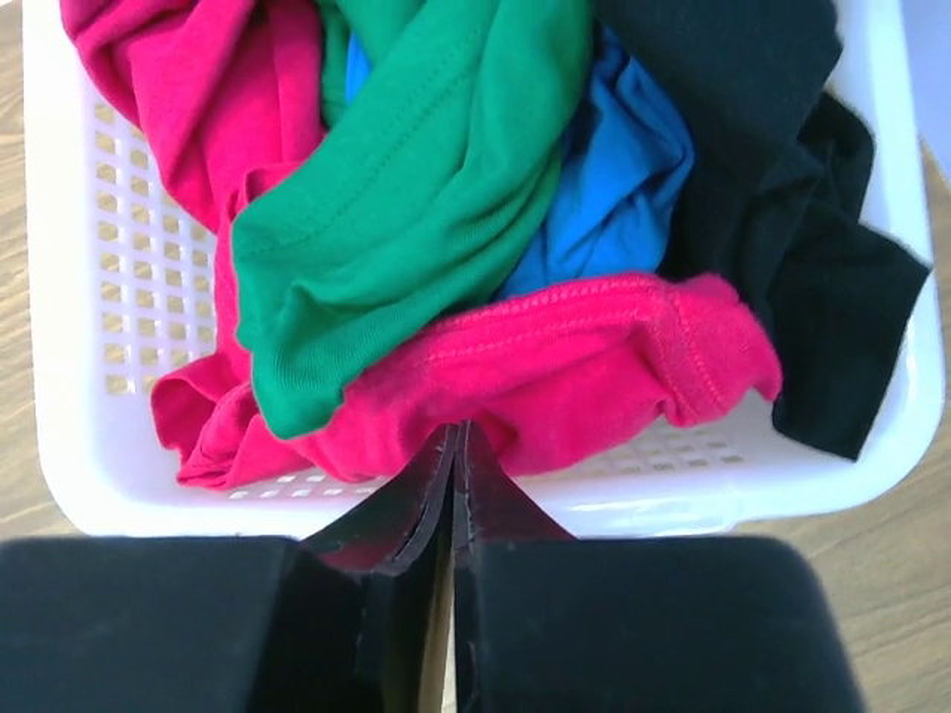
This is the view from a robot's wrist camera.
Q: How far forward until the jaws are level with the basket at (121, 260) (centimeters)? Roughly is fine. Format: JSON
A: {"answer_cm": 7}
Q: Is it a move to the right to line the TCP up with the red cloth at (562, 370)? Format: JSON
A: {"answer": true}
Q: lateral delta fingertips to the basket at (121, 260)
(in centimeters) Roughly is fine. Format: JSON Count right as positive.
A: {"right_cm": -12}
